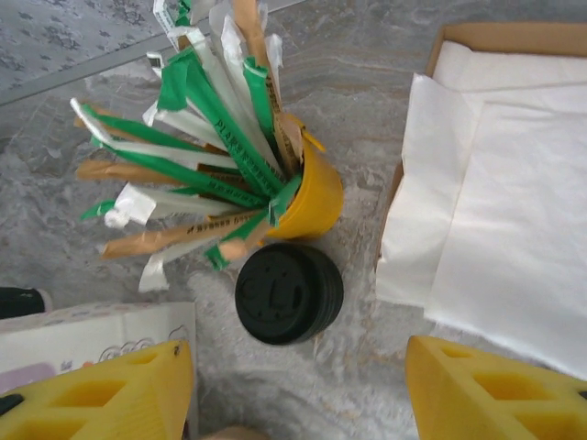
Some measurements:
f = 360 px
Does the spot at (478, 49) or the spot at (31, 346) sit farther from the camera?
the spot at (478, 49)
How far apart are the spot at (422, 280) and the spot at (472, 156) in real space, point to point, in inches?
4.5 in
How much distance separates the camera from the spot at (472, 156), in inches?
11.6 in
Compute the depth difference, the spot at (218, 362) minus the spot at (85, 116). Use inches.
7.8 in
What's the depth of the spot at (561, 148) in this frame, in inches?
10.8 in
Q: distance between the spot at (218, 362) and the spot at (561, 148), in inches?
14.7 in
From this vantage point, how far off is the spot at (422, 280), in inches?
10.5 in
